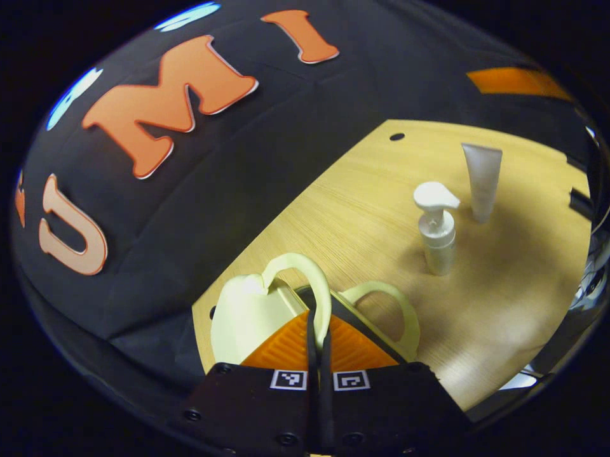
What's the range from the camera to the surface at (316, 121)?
18.0 in
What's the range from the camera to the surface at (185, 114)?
12.9 in
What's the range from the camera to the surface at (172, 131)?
13.1 in
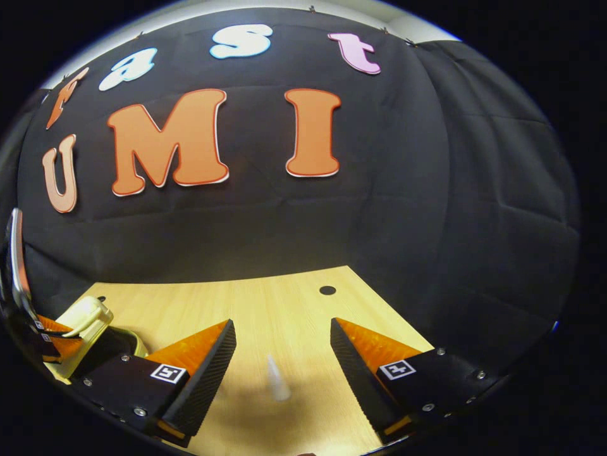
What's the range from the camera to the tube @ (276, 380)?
11.2 in
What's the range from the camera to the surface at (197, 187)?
18.5 in
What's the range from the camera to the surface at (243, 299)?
21.8 in
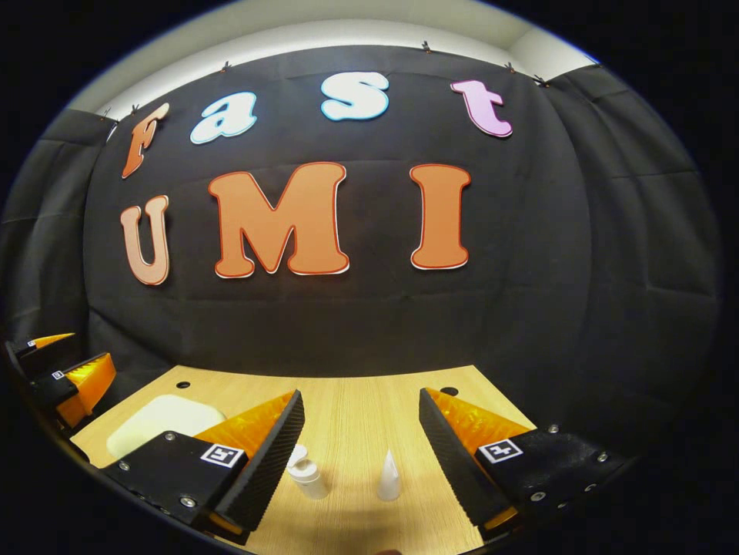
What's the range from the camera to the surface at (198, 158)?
18.9 in
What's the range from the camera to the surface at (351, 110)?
19.5 in
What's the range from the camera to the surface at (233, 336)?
24.6 in
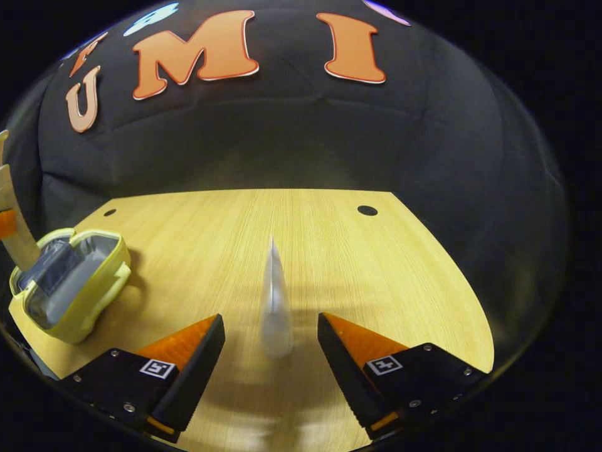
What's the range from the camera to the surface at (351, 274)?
12.6 in
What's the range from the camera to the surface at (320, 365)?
7.2 in
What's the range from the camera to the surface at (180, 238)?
15.0 in
